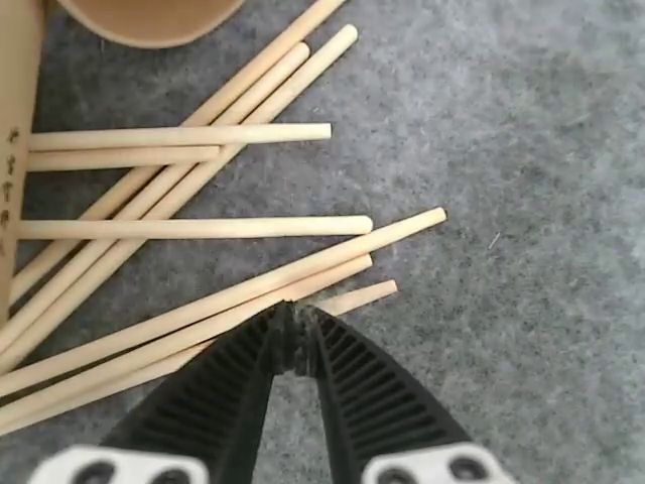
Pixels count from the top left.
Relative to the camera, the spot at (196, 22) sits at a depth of 0.141 m.
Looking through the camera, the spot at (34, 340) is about 0.137 m away.
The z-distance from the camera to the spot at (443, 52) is 0.144 m.
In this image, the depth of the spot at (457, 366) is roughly 0.133 m.
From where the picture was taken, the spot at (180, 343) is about 0.135 m away.
